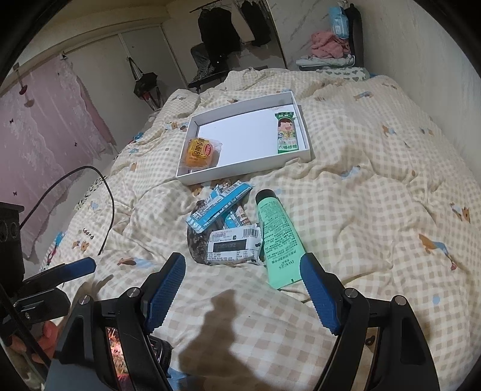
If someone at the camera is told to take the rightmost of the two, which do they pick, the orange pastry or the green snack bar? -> The green snack bar
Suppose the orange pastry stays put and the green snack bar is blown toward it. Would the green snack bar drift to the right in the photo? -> No
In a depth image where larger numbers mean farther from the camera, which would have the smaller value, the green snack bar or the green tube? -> The green tube
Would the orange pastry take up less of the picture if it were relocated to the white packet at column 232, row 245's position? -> No
